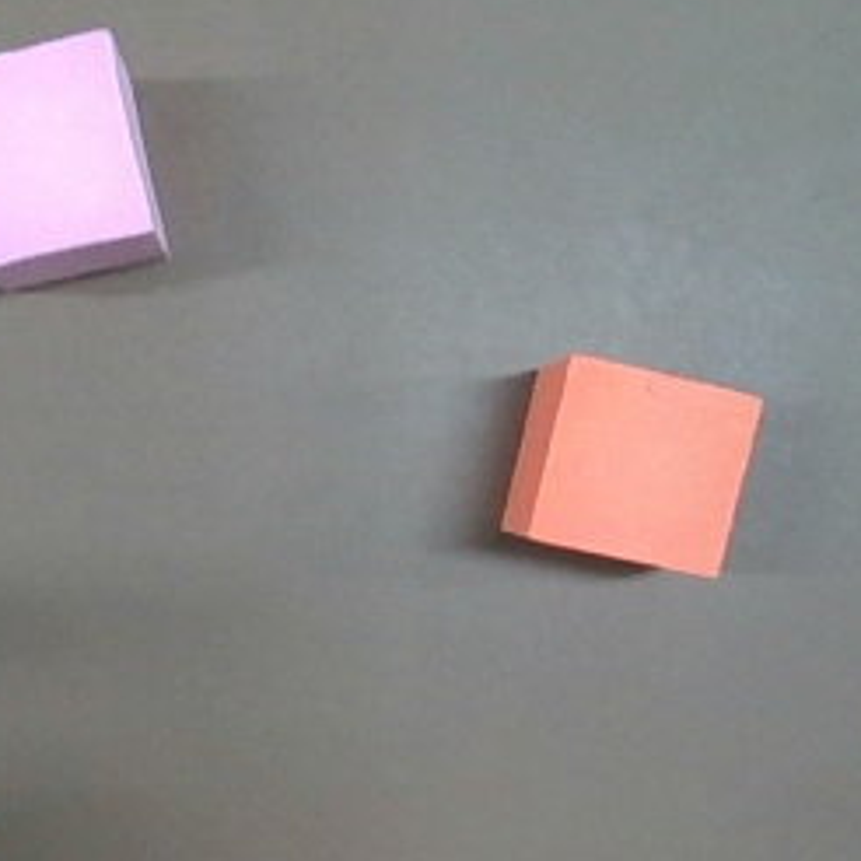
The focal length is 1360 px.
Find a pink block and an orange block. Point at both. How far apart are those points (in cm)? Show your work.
Pink block: at (40, 124), depth: about 41.6 cm
Orange block: at (631, 456), depth: about 42.4 cm
Gap in the image plane: about 21.0 cm
Depth gap = 42.4 - 41.6 = 0.8 cm
Total distance = sqrt(gap in the image plane^2 + depth gap^2) = sqrt(21.0^2 + 0.8^2) = 21.0 cm
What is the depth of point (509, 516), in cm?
46.8
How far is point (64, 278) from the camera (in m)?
0.478
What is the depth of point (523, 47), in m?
0.467
